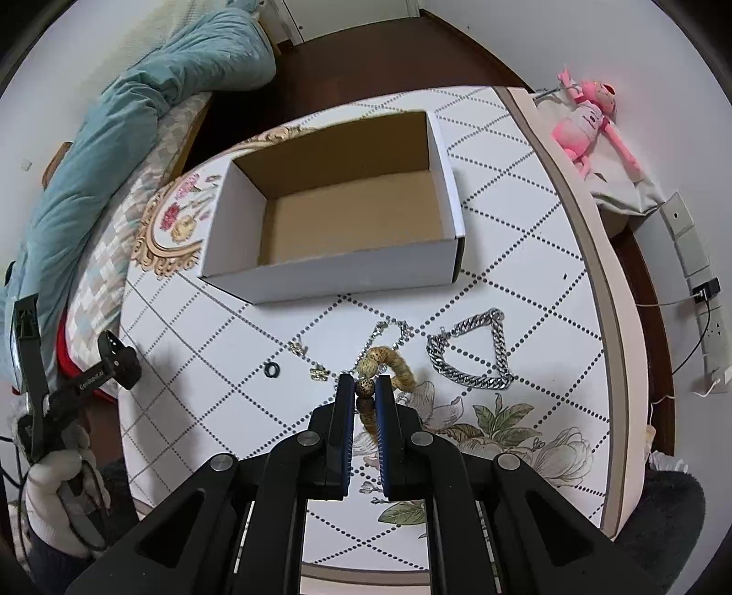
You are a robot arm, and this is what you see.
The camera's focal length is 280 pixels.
Which is the more distant of the round table located at (526, 284) and the open white cardboard box located at (339, 215)?
A) the open white cardboard box
B) the round table
A
Of the spot at (385, 230) and the spot at (331, 278), which one is farther from the camera?
A) the spot at (331, 278)
B) the spot at (385, 230)
B
I need to know: is the spot at (214, 398) nearer the camera than the spot at (588, 177) is?
A) Yes
B) No
A
What is the depth value of the spot at (568, 199)?
A) 104 mm
B) 199 mm
B
how far apart the open white cardboard box located at (339, 215) and the round table located at (526, 284)
A) 347 mm
B) 82 mm
C) 169 mm
D) 713 mm
C
How far does the spot at (214, 398) sit from the spot at (382, 288)?
A) 183 mm
B) 89 mm
C) 43 mm
D) 378 mm
A
What is the depth value of the spot at (382, 288)?
A) 104 mm
B) 208 mm
C) 418 mm
D) 840 mm
B
